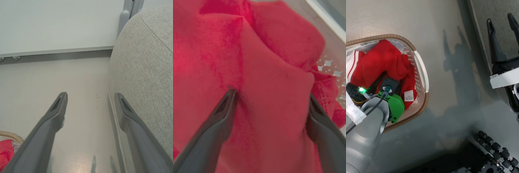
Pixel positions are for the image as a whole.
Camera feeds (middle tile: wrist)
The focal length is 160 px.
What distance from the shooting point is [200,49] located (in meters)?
0.102

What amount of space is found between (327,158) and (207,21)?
0.330ft

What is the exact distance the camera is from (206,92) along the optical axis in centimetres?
10.4

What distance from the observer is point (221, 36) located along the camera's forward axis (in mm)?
98

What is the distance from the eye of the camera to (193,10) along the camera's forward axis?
98 mm

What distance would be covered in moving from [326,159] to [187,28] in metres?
0.109

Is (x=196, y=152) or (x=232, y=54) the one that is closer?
(x=196, y=152)

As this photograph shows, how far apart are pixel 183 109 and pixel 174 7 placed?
67 millimetres

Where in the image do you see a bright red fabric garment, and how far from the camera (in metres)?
[213, 55], 0.100 metres

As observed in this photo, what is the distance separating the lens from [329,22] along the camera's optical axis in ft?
0.354

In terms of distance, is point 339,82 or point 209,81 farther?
point 339,82

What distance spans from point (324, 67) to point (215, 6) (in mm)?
104

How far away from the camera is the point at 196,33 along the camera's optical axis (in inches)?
3.94

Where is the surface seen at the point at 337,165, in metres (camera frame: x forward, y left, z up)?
(0.062, -0.032, -0.032)

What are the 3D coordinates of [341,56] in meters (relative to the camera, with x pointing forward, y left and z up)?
(0.120, -0.065, 0.024)

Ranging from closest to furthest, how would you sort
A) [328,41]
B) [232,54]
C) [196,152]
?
[196,152] → [232,54] → [328,41]

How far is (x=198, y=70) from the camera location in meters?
0.104

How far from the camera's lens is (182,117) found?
0.110 m
